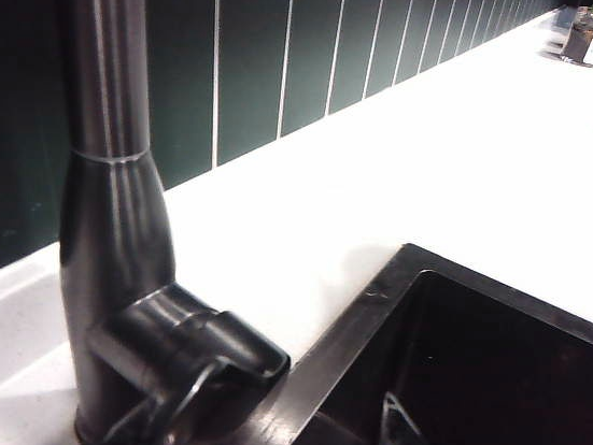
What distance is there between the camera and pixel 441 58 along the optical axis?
2.313 ft

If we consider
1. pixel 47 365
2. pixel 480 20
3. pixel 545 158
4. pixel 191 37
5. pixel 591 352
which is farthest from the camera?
pixel 480 20

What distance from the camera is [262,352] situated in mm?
169

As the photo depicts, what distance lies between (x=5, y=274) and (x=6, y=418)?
0.219 feet

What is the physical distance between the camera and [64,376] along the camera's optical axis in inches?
10.06

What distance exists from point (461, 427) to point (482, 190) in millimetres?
232

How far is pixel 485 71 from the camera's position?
901mm

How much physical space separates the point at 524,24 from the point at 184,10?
1.063m

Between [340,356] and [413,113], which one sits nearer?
[340,356]

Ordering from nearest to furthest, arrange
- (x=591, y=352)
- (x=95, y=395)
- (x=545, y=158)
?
(x=95, y=395) → (x=591, y=352) → (x=545, y=158)

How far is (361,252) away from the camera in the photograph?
38.2 cm

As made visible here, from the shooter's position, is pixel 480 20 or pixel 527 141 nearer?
pixel 527 141

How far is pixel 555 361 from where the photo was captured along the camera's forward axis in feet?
1.105

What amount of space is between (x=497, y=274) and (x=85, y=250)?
311 mm

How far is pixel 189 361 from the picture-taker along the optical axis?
0.534 feet

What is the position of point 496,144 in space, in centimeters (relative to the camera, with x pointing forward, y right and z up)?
(61.3, 25.5, 10.0)

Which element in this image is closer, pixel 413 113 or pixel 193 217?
pixel 193 217

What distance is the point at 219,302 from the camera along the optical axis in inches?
12.49

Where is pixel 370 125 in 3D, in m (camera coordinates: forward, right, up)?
(0.542, 0.083, 0.109)

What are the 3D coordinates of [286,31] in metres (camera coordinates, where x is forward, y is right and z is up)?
(0.359, -0.007, 0.140)

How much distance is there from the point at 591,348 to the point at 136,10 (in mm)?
336

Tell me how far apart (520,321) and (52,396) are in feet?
0.963

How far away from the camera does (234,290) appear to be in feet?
1.075
